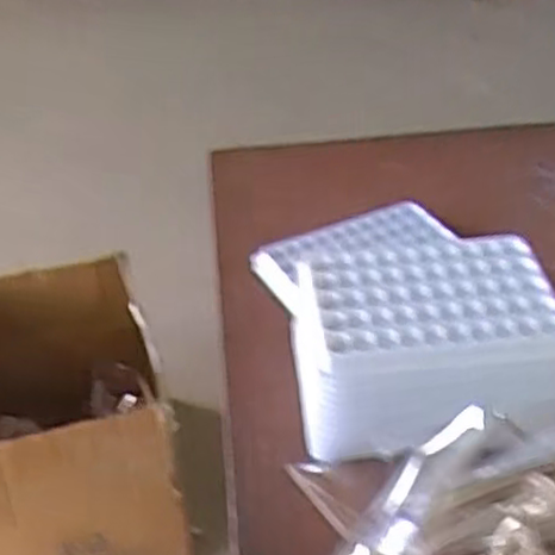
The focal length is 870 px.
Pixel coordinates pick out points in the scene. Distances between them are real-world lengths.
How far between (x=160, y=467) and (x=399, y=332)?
712 mm

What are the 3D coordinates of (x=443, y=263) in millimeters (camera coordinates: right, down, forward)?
(91, -7, 474)

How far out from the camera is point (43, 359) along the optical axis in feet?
4.307

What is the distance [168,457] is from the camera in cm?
107.5

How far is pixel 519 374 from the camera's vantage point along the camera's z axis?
41.8 centimetres

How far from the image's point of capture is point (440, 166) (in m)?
0.718

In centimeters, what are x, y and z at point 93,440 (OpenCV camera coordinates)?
(-21.7, 19.1, 101.7)

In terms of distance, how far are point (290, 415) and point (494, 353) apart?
11.1cm

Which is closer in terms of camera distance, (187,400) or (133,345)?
(133,345)

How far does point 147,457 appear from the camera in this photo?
105.2cm

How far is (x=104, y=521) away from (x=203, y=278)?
54.9 cm

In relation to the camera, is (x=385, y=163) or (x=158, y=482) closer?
(x=385, y=163)

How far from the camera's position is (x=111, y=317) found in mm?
1291

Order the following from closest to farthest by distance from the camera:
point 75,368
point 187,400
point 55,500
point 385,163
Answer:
point 385,163 < point 55,500 < point 75,368 < point 187,400

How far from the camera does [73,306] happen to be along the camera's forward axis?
4.251 feet

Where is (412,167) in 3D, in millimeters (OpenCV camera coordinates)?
(111, -90, 716)

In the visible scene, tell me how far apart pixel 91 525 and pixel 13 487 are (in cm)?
10.6

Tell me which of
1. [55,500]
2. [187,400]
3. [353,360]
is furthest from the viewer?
[187,400]

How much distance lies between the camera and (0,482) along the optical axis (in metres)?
1.024

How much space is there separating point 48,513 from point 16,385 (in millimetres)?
323

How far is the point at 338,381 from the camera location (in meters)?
0.416

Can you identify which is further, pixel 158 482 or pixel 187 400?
pixel 187 400

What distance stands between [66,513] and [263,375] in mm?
658
